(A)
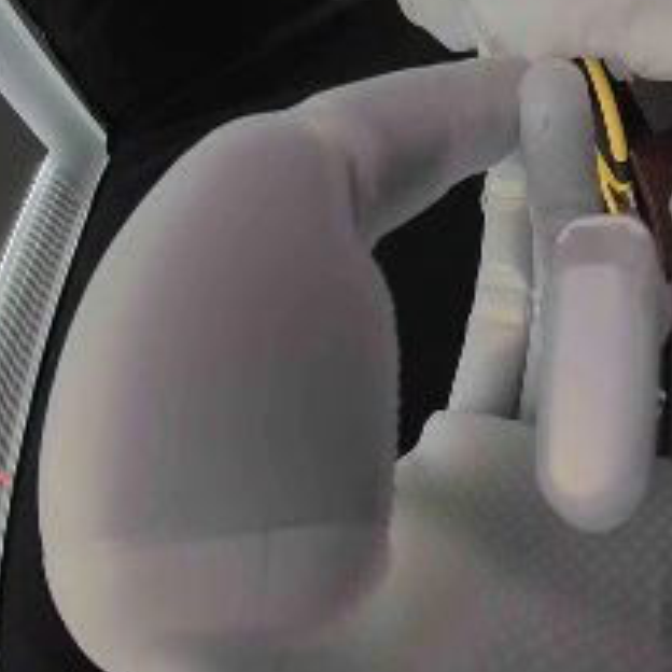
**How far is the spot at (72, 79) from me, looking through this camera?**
122.8 centimetres

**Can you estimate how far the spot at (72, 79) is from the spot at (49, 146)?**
20.3 centimetres

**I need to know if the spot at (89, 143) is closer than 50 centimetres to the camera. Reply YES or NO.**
NO

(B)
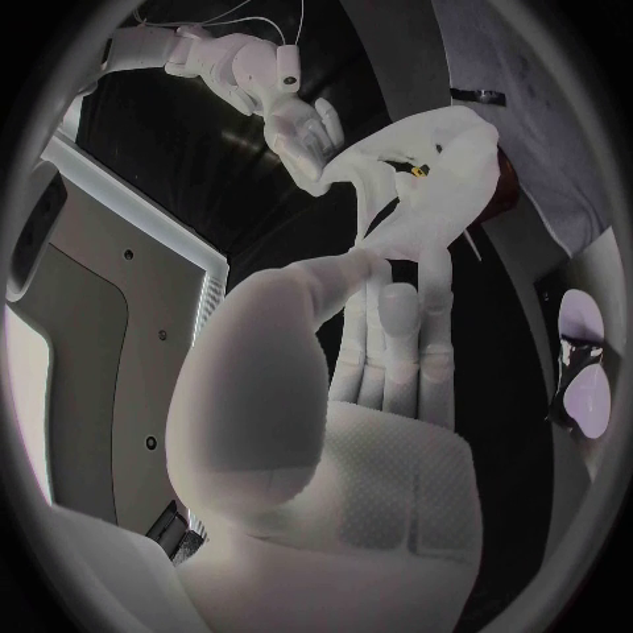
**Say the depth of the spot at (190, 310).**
110.0 centimetres

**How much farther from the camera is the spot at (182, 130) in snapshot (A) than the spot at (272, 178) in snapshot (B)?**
30.5 centimetres

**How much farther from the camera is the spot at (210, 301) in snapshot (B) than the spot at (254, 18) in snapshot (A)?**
20.3 centimetres

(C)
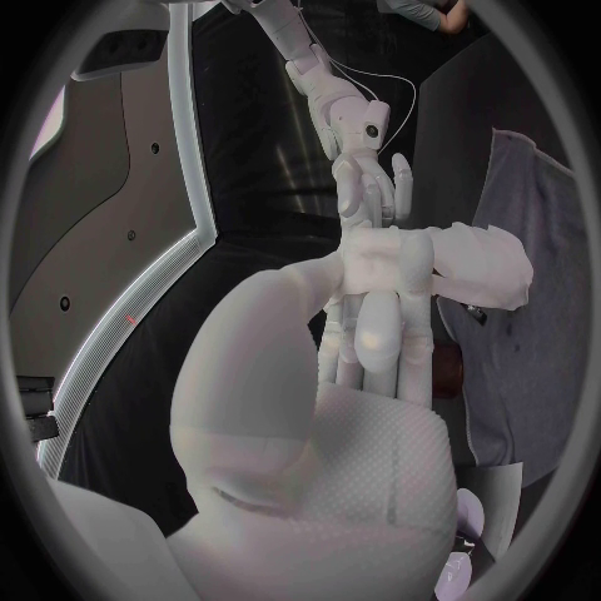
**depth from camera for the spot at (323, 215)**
105.1 centimetres

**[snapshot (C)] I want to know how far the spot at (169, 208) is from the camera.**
93.0 centimetres

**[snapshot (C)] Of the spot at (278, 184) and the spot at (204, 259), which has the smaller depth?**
the spot at (278, 184)

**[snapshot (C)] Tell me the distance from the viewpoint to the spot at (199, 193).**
111.8 centimetres

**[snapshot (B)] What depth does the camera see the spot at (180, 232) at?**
105.5 centimetres

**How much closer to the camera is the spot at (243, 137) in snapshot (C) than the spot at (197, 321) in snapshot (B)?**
24.9 centimetres

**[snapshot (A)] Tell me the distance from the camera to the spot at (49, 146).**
119.2 centimetres

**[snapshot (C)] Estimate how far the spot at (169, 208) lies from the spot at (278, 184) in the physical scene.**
80.5 centimetres

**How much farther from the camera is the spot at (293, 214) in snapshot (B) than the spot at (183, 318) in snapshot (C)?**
15.4 centimetres

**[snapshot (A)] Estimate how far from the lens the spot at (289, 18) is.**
104.9 centimetres

